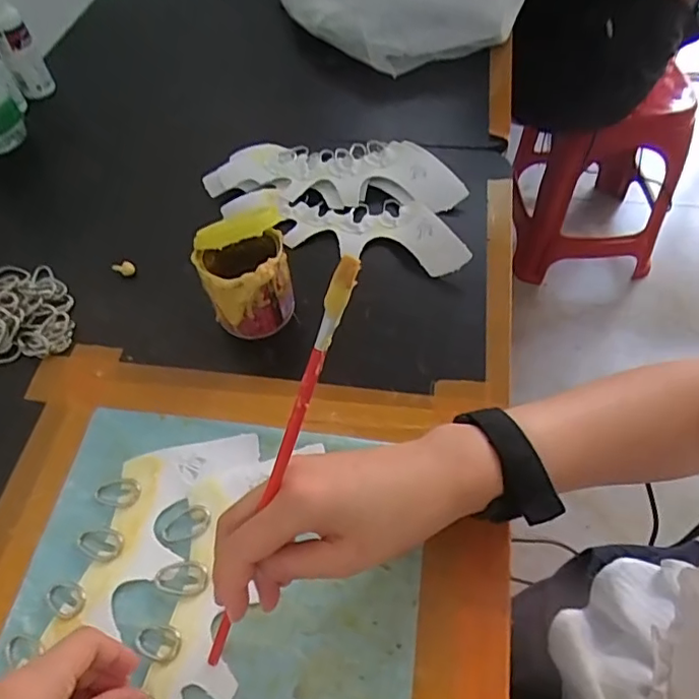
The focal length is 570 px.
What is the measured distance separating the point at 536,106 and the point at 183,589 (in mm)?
1008

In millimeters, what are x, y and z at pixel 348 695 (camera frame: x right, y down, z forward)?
(0, 195, 322)

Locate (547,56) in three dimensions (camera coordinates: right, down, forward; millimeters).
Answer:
(301, -447, 871)

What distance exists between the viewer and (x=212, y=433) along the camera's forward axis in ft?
1.368

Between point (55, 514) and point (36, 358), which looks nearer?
point (55, 514)

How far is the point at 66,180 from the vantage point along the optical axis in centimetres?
72.3

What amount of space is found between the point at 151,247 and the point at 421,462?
0.578 metres

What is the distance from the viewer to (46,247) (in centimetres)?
74.9

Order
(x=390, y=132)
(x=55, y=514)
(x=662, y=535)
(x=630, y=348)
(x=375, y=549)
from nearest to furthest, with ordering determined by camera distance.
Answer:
(x=375, y=549)
(x=55, y=514)
(x=662, y=535)
(x=390, y=132)
(x=630, y=348)

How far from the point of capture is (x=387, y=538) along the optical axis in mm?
287

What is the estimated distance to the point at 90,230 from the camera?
752 mm

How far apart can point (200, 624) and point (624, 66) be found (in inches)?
41.96

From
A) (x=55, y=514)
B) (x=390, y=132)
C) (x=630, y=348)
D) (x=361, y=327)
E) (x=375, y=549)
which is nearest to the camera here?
(x=375, y=549)

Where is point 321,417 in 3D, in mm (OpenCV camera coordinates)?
(-21, 50, 423)

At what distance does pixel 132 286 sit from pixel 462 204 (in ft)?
1.018

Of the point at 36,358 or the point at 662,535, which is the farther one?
the point at 662,535

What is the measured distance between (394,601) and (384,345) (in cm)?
19.0

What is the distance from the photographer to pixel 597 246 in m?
1.331

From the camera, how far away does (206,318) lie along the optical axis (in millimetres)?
471

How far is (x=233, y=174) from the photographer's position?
1.799 feet

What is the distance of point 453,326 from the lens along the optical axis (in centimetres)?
45.6

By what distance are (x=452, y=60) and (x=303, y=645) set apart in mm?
628

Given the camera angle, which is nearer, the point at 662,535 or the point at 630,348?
the point at 662,535
